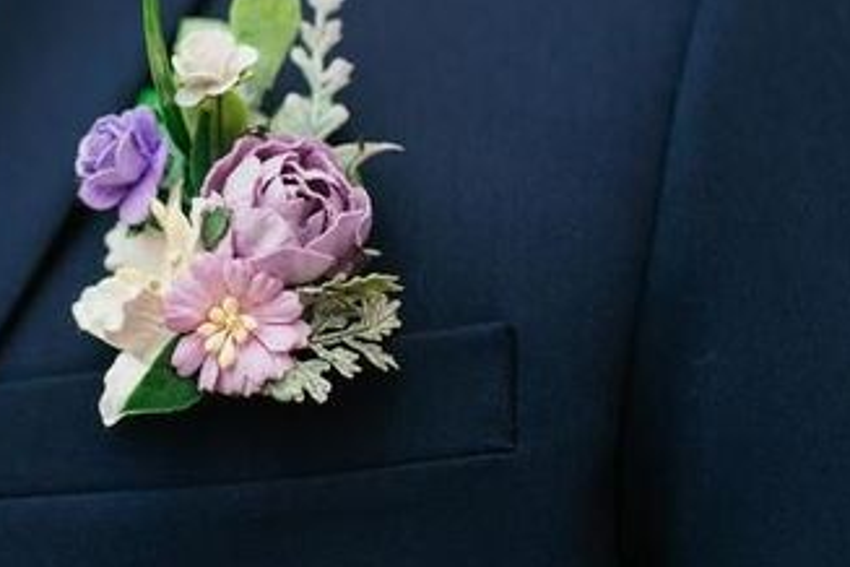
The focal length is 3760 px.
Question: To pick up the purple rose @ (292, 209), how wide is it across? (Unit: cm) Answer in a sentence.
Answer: Width-wise, the purple rose @ (292, 209) comes in at 3 centimetres.

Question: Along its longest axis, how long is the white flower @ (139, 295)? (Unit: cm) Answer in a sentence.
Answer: The estimate for the length of the white flower @ (139, 295) is 4 centimetres.

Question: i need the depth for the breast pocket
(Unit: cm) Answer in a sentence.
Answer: From the lens, the breast pocket is about 70 centimetres away.

